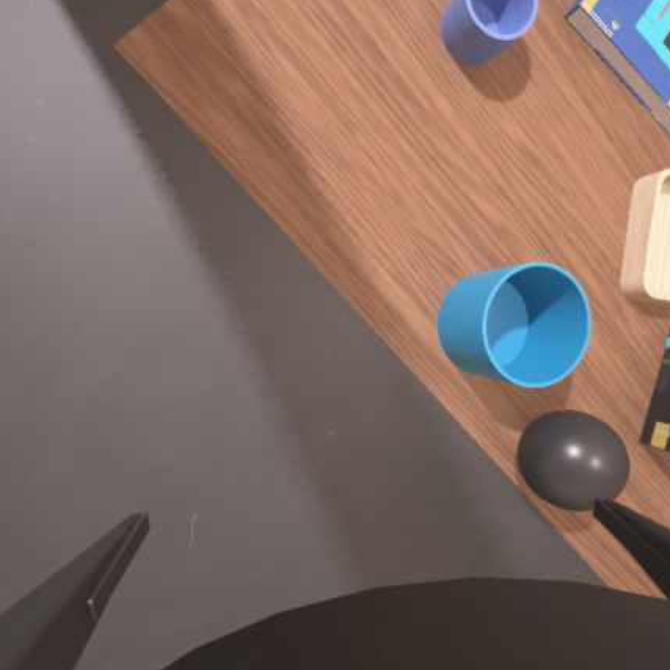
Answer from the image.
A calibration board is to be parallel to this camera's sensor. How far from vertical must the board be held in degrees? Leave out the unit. 75
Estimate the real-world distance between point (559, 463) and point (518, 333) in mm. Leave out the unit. 94
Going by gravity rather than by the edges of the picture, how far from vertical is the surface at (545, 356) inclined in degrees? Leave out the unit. 1
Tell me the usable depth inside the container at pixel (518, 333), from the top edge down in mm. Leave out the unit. 53
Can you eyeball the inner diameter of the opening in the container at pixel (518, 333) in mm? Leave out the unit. 70
